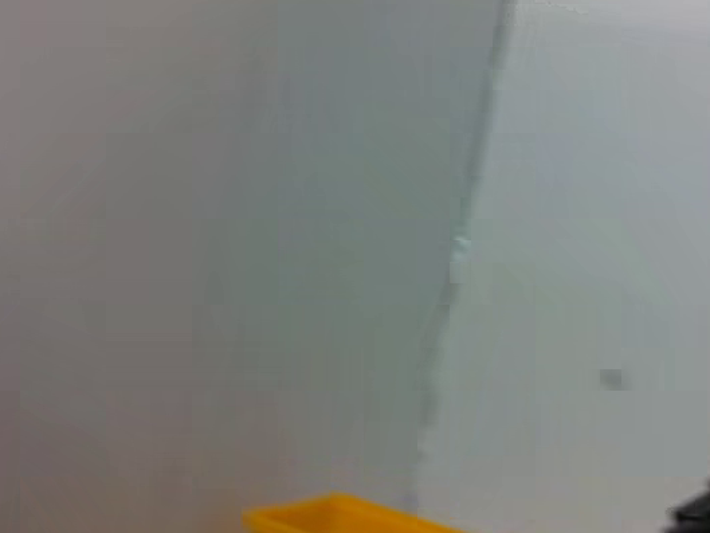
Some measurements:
(1) Distance from camera to point (328, 74): does it exceed 60 inches? Write 1 for yes and 0 for no.
Solution: 0
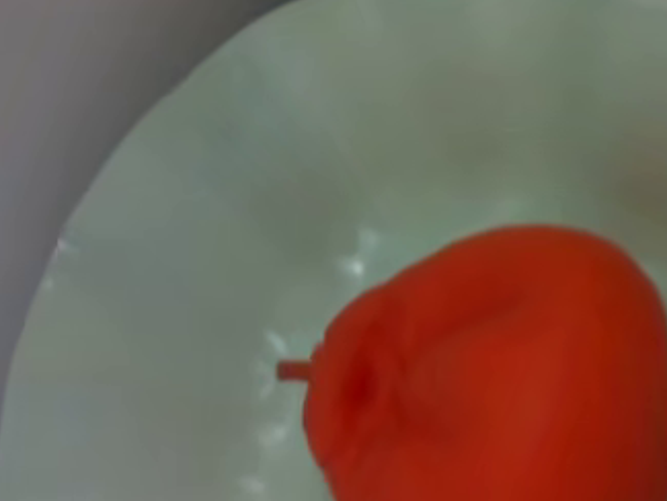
(2) Distance from camera to point (356, 311): does it exceed 6 inches? Write 1 for yes and 0 for no.
Solution: 1
